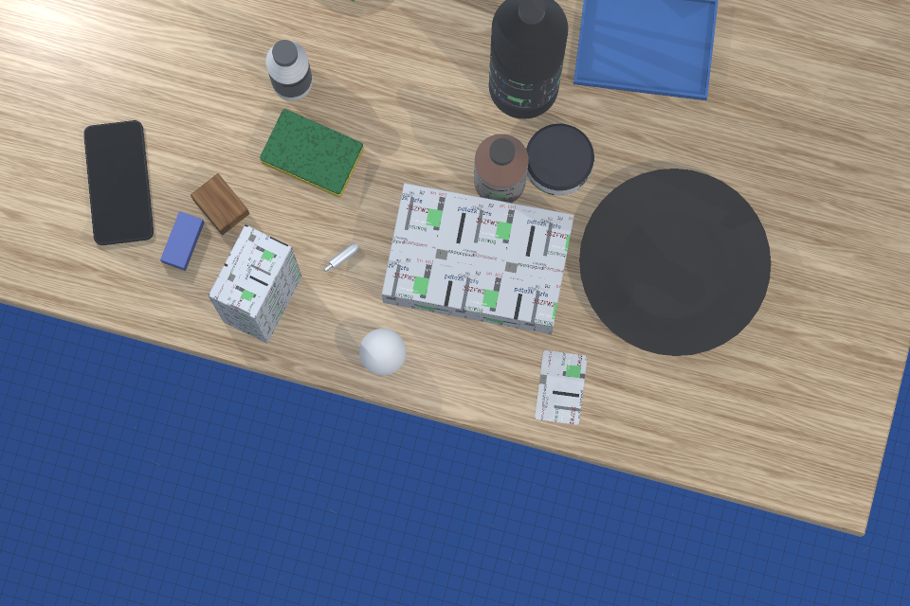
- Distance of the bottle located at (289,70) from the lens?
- The bottle located at (289,70) sits 268 centimeters from the camera.
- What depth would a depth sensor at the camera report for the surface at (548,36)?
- The camera's distance to the surface at (548,36) comes out to 252 centimeters.
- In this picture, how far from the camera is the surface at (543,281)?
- The image puts the surface at (543,281) at a depth of 267 centimeters.
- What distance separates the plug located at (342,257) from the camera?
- From where the picture was taken, the plug located at (342,257) is about 273 centimeters away.
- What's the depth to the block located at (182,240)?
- From the viewpoint of this photo, the block located at (182,240) is 273 centimeters away.
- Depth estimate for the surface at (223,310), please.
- The surface at (223,310) is at a depth of 261 centimeters.
